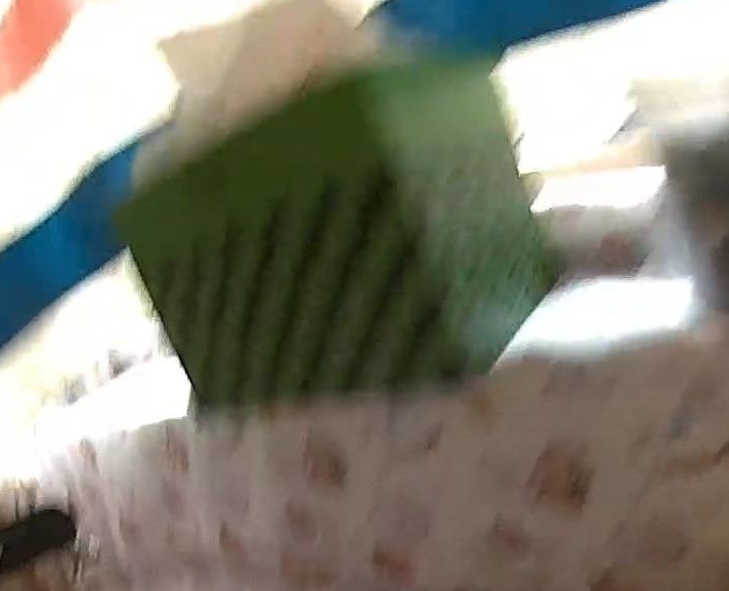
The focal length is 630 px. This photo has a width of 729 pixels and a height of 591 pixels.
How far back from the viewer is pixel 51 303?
38.2cm

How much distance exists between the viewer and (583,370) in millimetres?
235

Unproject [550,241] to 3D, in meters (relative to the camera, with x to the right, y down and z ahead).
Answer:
(0.101, -0.032, 0.337)

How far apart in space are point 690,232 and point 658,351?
0.049m

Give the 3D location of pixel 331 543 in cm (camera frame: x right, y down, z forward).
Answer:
(-2.3, 14.6, 35.4)

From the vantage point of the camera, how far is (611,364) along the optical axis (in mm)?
228

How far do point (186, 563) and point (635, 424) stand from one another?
389 millimetres

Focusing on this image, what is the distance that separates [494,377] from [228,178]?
5.56 inches

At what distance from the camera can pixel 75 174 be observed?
35.3 centimetres

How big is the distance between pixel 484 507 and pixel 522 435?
5.0 cm

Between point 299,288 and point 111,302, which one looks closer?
point 299,288

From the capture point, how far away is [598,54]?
0.265m

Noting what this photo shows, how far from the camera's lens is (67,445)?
19.91 inches

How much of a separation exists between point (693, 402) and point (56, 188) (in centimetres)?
37.2

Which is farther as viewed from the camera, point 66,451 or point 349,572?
point 66,451

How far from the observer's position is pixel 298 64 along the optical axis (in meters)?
0.250

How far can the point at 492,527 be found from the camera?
0.286m

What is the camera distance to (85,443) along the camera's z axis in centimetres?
48.2

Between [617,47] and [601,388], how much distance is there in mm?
157

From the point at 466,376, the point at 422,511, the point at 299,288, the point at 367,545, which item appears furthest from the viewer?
the point at 367,545

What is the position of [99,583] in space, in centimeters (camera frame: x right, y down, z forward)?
(-29.4, 28.0, 57.4)

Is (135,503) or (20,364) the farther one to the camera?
(135,503)

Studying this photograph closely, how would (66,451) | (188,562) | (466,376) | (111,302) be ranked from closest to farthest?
1. (466,376)
2. (111,302)
3. (188,562)
4. (66,451)
